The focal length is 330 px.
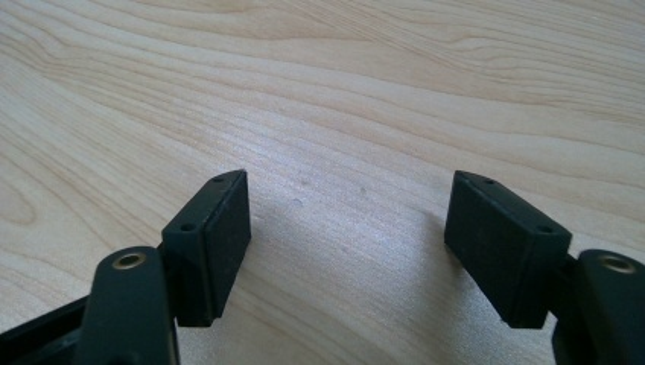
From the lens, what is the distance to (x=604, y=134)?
129 mm

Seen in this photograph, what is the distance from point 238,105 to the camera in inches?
5.02

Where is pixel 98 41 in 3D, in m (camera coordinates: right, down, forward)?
(-0.098, -0.061, 0.143)

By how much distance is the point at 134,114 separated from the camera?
0.412 feet

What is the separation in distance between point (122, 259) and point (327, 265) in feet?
0.179

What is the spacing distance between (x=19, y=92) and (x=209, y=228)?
12.0cm

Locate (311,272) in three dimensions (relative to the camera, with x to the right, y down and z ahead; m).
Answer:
(-0.003, 0.027, 0.098)

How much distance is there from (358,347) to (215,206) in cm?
5.3

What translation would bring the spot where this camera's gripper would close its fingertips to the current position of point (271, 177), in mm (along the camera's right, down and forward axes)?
(-26, -8, 1)

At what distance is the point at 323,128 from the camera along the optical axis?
0.406 ft

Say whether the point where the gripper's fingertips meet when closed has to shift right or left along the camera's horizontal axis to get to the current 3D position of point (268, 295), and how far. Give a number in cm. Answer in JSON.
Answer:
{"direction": "left", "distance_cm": 2.4}

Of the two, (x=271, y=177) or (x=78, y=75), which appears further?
(x=78, y=75)

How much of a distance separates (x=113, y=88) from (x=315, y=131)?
0.084 meters

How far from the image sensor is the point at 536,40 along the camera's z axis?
5.91 inches

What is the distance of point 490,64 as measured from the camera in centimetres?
14.2

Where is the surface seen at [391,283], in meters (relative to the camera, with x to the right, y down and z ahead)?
(0.021, 0.030, 0.098)

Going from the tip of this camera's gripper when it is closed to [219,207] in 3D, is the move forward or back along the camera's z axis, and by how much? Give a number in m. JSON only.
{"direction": "back", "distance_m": 0.033}

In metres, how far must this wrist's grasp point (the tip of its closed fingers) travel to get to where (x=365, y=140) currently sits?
0.025

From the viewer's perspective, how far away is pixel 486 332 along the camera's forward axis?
0.091 metres

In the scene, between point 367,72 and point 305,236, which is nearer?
point 305,236

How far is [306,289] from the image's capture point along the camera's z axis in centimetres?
9.6

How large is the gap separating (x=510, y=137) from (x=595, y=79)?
56 mm

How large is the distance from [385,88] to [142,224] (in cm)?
10.1

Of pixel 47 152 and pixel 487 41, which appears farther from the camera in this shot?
pixel 487 41

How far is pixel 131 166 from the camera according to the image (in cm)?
11.5
